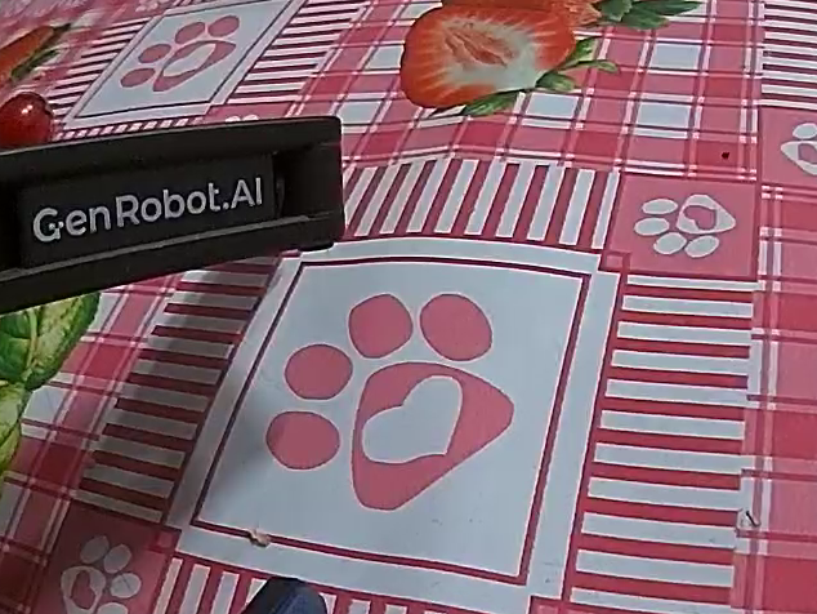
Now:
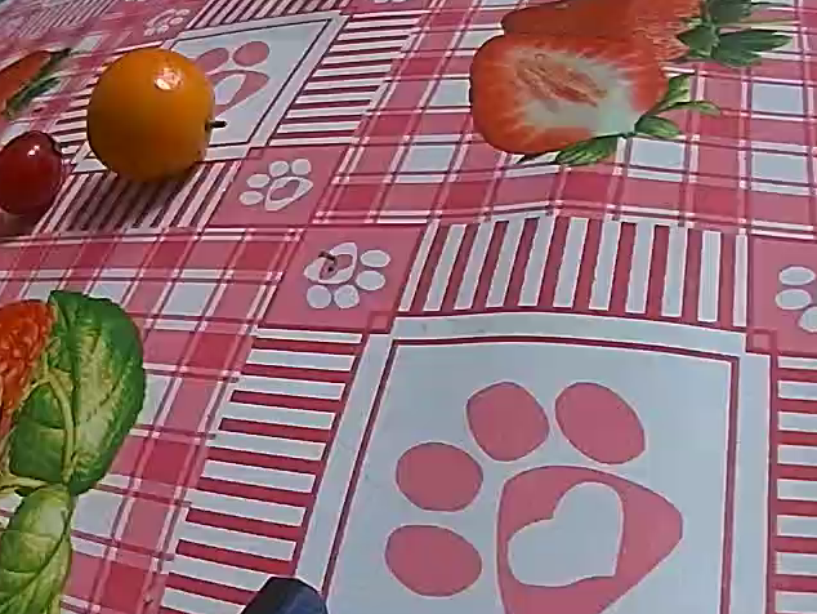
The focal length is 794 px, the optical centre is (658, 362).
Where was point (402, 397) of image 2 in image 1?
[300, 308]
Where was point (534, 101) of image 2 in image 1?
[454, 62]
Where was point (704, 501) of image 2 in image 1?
[535, 394]
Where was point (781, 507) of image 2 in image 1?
[607, 403]
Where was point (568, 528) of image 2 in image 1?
[415, 414]
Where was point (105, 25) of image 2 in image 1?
[102, 3]
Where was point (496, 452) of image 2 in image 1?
[367, 351]
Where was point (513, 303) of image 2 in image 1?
[402, 230]
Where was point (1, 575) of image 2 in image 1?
out of view
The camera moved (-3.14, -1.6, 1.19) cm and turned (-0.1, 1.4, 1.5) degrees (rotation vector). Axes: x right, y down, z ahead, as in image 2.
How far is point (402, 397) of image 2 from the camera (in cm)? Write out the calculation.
Match in image 1: (300, 308)
Lens distortion: too large to triangulate
Depth ≈ 13.7 cm
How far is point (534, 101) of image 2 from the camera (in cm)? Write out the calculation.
Match in image 1: (454, 62)
Lens distortion: too large to triangulate
Depth ≈ 18.6 cm
